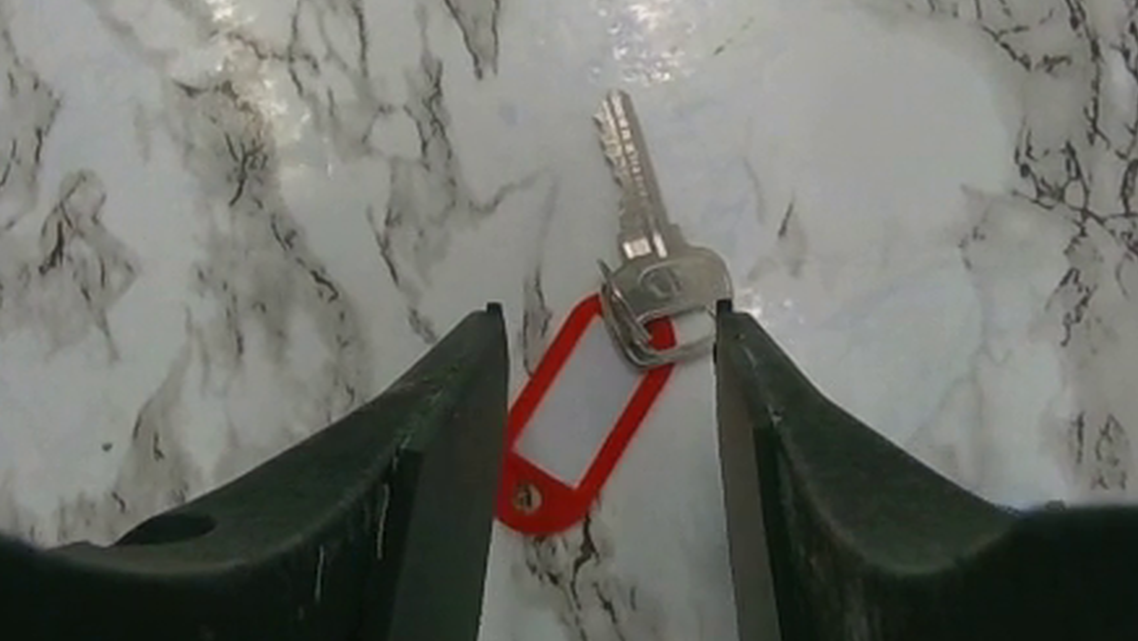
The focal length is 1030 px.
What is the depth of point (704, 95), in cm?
19.9
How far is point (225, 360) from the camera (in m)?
0.193
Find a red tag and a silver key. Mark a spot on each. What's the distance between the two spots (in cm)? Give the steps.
Red tag: at (542, 504), depth ≈ 19.0 cm
Silver key: at (670, 277), depth ≈ 19.4 cm
Difference in the image plane ≈ 4.8 cm
Depth difference = 19.4 − 19.0 = 0.4 cm
Straight-line distance = √(difference in the image plane² + depth difference²) = √(4.8² + 0.4²) = 4.8 cm
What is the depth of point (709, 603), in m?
0.189
